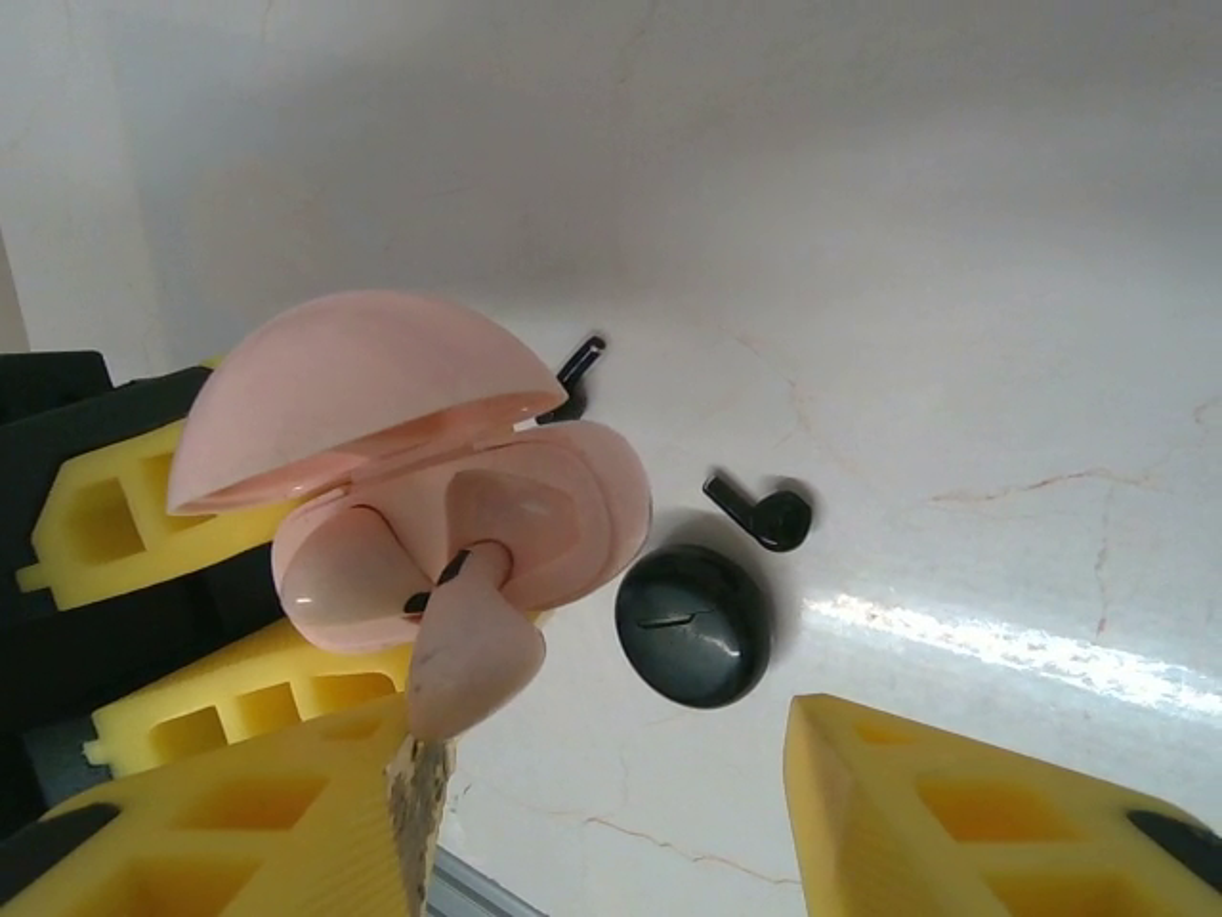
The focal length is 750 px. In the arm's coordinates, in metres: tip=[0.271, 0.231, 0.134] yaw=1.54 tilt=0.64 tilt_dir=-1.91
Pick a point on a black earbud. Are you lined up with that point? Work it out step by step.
Black earbud: pixel (758, 511)
Going straight down, the gripper lands at: (895, 486)
Offset right in the picture: about -0.034 m
Offset up in the picture: about -0.012 m
Picture right, in the arm's axes = (cos(yaw), sin(yaw)) = (cos(1.54), sin(1.54)) = (0.031, 1.000)
Picture up, in the arm's axes = (-sin(yaw), cos(yaw)) = (-1.000, 0.031)
Move = offset right * picture right + offset up * picture up = -0.034 * (0.031, 1.000) + (-0.012) * (-1.000, 0.031) = (0.011, -0.034) m
New position = tip + move = (0.271, 0.231) + (0.011, -0.034) = (0.282, 0.197) m
Distance to move = sqrt(0.011^2 + (-0.034)^2) = 0.036 m
Lined up (within 0.02 m)? 0.036 >= 0.02, so no
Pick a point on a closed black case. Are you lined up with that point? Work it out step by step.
Closed black case: pixel (694, 625)
Going straight down, the gripper lands at: (895, 486)
Offset right in the picture: about -0.046 m
Offset up in the picture: about -0.046 m
Picture right, in the arm's axes = (cos(yaw), sin(yaw)) = (cos(1.54), sin(1.54)) = (0.031, 1.000)
Picture up, in the arm's axes = (-sin(yaw), cos(yaw)) = (-1.000, 0.031)
Move = offset right * picture right + offset up * picture up = -0.046 * (0.031, 1.000) + (-0.046) * (-1.000, 0.031) = (0.045, -0.047) m
New position = tip + move = (0.271, 0.231) + (0.045, -0.047) = (0.316, 0.184) m
Distance to move = sqrt(0.045^2 + (-0.047)^2) = 0.065 m
Lined up (within 0.02 m)? 0.065 >= 0.02, so no
